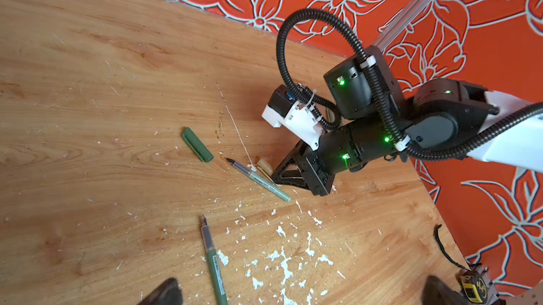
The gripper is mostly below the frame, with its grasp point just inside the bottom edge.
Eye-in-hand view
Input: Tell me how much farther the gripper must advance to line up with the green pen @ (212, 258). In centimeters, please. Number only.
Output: 14.8
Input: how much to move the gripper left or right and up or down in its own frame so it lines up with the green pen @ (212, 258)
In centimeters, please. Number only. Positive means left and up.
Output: 10.3, -15.3
